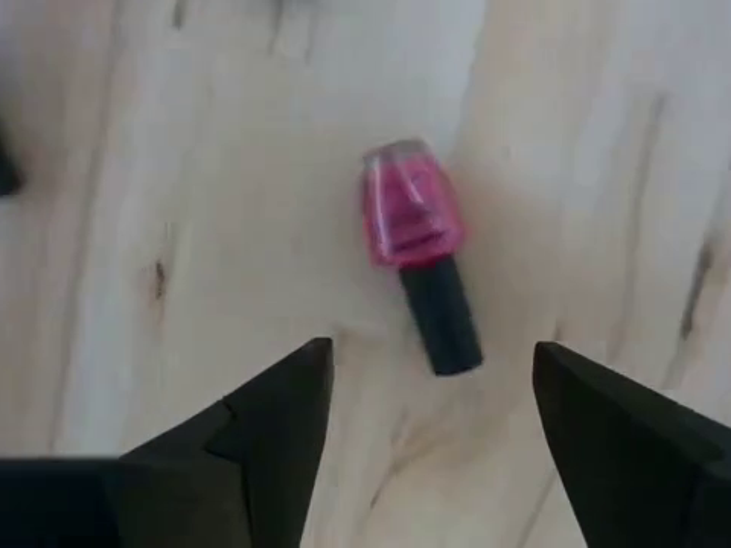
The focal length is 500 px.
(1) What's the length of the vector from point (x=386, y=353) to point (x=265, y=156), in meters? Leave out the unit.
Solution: 0.07
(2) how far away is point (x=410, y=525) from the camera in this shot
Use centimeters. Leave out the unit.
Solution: 16
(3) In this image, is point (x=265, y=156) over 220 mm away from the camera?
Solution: No.
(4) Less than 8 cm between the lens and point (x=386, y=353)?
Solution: No.
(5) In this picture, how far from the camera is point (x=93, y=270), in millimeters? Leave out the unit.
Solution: 150
